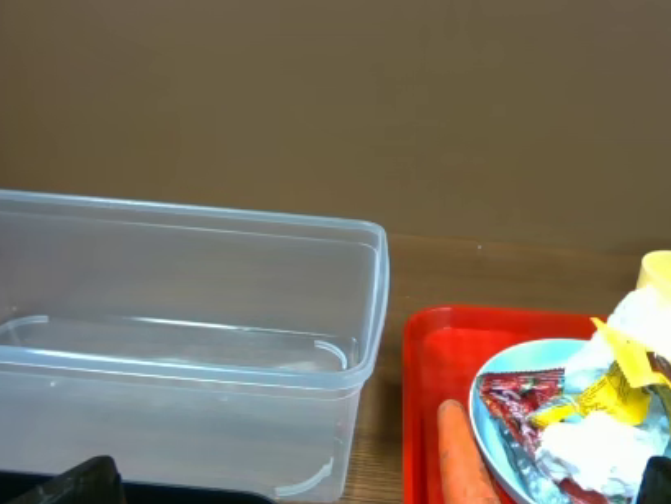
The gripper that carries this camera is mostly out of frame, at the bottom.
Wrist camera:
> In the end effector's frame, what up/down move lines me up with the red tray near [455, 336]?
6.0 in down.
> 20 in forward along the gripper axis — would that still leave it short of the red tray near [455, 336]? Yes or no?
No.
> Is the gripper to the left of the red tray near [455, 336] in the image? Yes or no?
Yes.
